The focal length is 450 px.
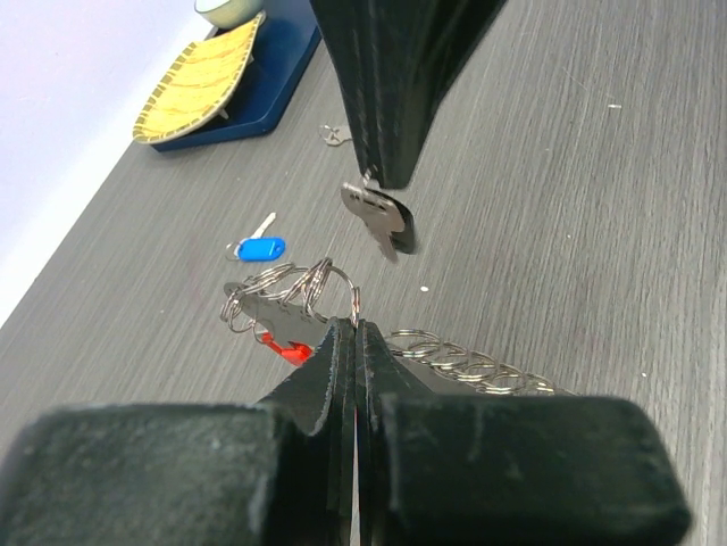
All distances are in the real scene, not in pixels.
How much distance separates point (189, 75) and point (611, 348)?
602 mm

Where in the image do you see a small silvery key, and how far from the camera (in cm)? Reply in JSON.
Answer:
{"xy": [377, 216], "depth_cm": 15.0}

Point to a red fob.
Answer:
(299, 355)

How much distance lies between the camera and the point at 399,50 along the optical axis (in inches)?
3.92

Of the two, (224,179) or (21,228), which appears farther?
(21,228)

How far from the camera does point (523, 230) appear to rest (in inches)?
11.49

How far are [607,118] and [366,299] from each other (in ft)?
0.688

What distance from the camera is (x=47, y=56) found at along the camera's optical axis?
560mm

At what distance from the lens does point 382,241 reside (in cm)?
16.1

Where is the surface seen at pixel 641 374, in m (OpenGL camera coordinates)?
(0.139, -0.050, -0.222)

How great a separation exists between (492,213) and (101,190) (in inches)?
20.69

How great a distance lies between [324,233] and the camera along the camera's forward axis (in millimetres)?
369

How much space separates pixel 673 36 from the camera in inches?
12.50

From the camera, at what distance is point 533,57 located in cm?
36.7

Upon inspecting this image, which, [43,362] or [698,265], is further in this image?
[43,362]

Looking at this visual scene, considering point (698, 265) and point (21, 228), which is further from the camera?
point (21, 228)

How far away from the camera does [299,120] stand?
1.539 ft

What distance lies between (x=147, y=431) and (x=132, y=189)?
1.961 feet

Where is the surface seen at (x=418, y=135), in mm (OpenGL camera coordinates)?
(16, 42, -134)
